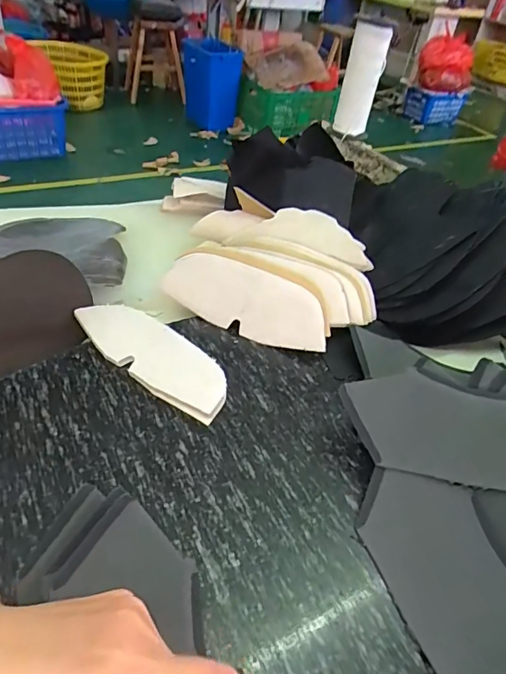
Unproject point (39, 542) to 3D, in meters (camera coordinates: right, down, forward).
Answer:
(-0.127, 0.122, 0.275)

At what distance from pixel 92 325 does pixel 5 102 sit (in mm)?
2431

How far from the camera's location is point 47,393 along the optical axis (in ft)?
1.190

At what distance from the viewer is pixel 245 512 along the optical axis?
12.07 inches

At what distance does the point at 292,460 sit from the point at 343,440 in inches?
1.84

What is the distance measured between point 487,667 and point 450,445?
12.3cm

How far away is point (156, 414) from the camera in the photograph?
1.169ft

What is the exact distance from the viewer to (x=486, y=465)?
0.298m

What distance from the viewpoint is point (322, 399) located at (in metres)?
0.390

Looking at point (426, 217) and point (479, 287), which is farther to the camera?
point (426, 217)

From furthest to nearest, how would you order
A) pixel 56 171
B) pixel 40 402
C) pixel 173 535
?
pixel 56 171 → pixel 40 402 → pixel 173 535

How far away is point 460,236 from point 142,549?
38.2 centimetres

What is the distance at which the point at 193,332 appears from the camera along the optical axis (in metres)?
0.438

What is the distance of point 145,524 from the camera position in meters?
0.270

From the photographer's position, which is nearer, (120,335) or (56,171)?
(120,335)

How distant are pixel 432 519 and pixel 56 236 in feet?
1.435

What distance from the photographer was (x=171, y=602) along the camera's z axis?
0.259 meters

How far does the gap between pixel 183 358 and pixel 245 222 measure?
0.197 m

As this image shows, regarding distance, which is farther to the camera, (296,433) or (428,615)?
(296,433)

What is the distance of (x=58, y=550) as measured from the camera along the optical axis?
26.4 centimetres

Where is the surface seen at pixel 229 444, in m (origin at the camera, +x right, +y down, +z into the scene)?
(-0.018, 0.081, 0.346)

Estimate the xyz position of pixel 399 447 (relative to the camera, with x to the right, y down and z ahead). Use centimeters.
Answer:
(10.2, 7.7, 32.3)

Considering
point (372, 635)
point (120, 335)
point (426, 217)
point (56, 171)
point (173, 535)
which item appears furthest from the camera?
point (56, 171)
